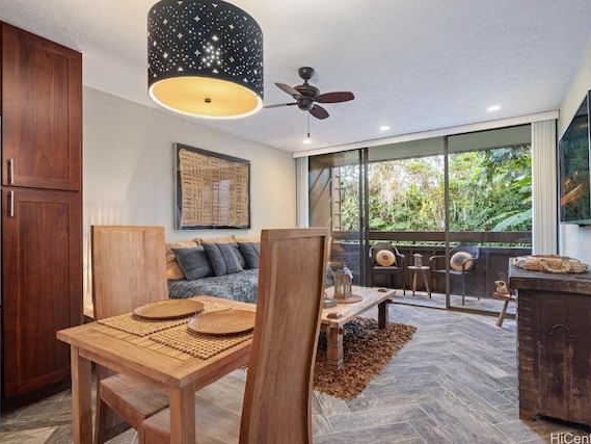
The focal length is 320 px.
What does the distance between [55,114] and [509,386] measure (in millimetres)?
3820

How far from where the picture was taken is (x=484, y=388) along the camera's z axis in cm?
224

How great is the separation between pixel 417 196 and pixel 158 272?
485cm

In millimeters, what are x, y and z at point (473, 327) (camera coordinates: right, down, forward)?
(2030, 1198, 3595)

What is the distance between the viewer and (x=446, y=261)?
4494mm

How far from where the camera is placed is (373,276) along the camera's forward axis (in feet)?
17.4

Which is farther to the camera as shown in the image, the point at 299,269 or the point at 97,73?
the point at 97,73

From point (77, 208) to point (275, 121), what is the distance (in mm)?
2420

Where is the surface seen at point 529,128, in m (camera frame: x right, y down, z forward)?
(2.93, -1.17, 3.93)

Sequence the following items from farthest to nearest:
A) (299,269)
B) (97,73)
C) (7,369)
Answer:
1. (97,73)
2. (7,369)
3. (299,269)

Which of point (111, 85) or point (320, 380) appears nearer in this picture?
point (320, 380)

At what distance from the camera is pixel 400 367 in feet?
8.51

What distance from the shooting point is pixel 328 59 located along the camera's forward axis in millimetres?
2551

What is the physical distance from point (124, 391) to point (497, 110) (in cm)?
434

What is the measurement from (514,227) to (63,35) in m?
5.03

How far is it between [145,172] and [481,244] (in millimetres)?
4381

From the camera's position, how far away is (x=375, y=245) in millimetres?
5319

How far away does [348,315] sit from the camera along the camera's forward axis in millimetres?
2646

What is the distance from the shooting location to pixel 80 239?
2.48 meters

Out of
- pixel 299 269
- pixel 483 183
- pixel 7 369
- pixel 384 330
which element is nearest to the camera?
pixel 299 269

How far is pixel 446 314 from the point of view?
4147 mm

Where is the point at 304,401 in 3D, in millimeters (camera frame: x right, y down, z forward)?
(36, 672, 1193)

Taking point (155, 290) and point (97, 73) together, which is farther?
point (97, 73)
